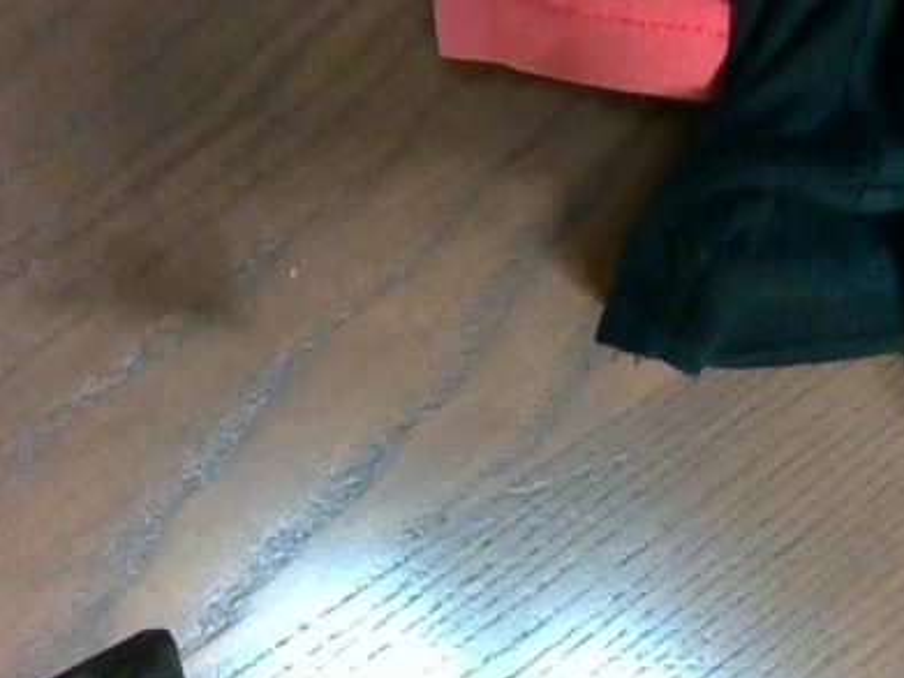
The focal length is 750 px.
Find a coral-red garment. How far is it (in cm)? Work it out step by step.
Location: (623, 45)
Opposite edges: (440, 49), (724, 49)
Span in pixels = 724 - 440 = 284 px
Real span ≈ 5.3 cm
Depth = focal length * real span / span in pixels = 750 * 5.3 / 284 = 14.0 cm
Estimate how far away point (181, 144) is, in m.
0.142
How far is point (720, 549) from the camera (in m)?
0.181
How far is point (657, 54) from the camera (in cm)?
14.1
